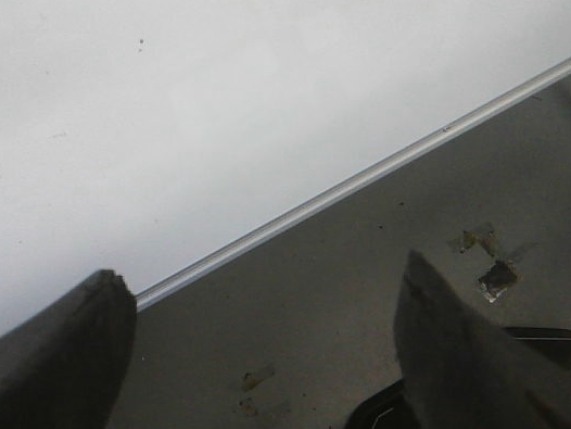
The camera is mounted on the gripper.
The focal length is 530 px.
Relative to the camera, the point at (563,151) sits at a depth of 115.2cm.
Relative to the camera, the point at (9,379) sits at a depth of 7.3cm.
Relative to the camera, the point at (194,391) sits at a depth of 104.8cm.
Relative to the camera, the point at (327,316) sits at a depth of 107.8cm.
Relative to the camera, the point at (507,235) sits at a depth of 110.9cm.
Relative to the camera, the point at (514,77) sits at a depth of 44.6cm.
